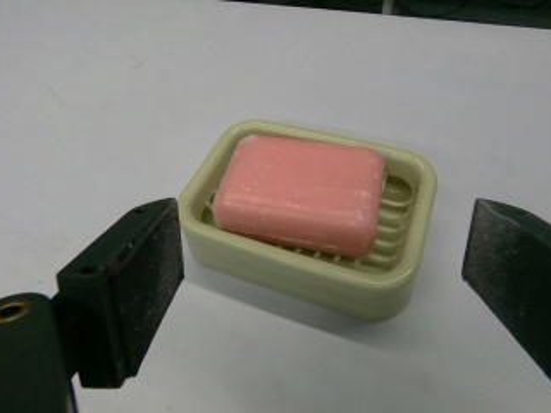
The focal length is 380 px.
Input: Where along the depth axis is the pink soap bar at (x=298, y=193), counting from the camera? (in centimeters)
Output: Approximately 17.1 cm.
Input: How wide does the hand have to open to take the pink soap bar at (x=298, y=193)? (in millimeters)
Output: Approximately 74 mm.
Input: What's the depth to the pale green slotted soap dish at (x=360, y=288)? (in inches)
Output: Approximately 6.3 in.
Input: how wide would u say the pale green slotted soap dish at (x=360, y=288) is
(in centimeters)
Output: Approximately 12.0 cm.
